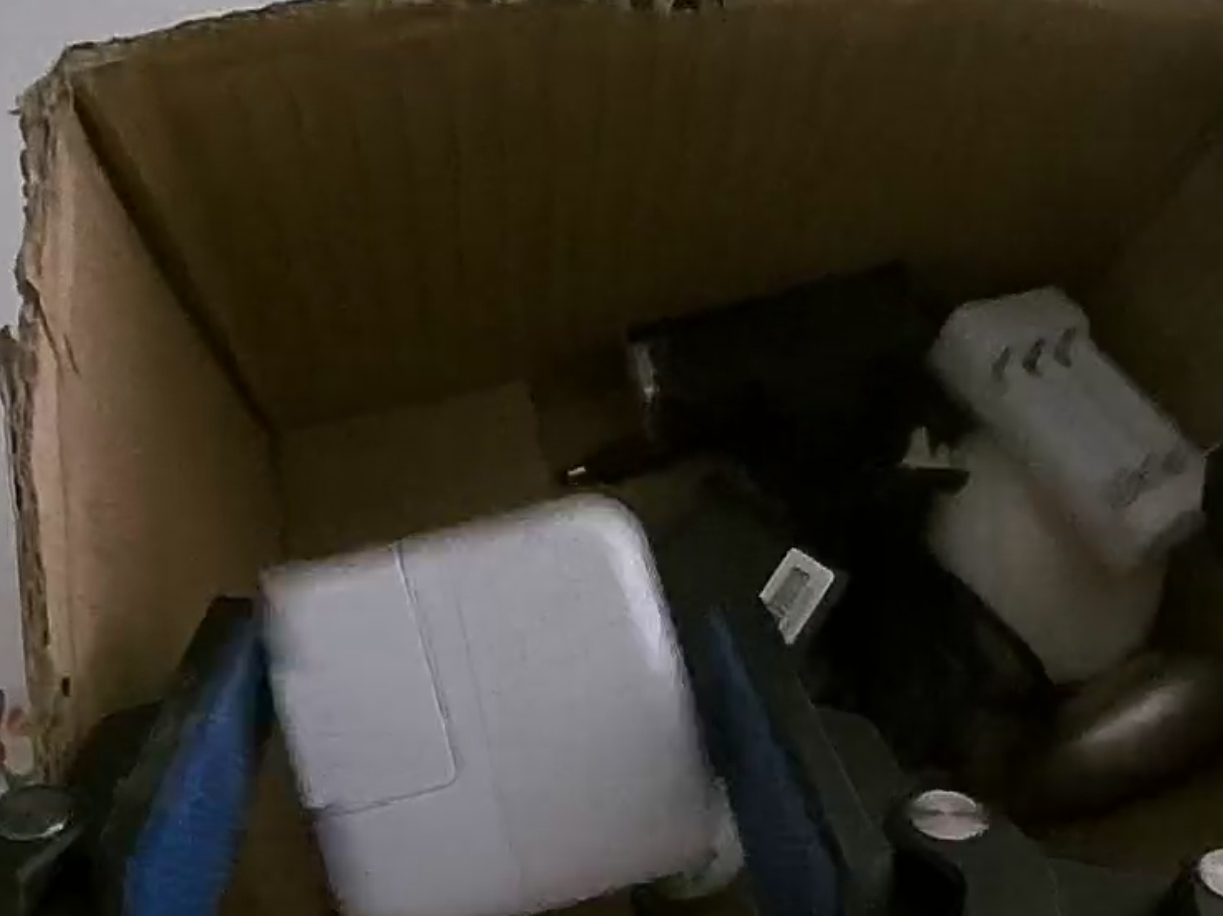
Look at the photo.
grip width for the white power adapter seen at (483, 692): 0.041 m
dist the white power adapter seen at (483, 692) to the cardboard box seen at (327, 236): 0.098 m
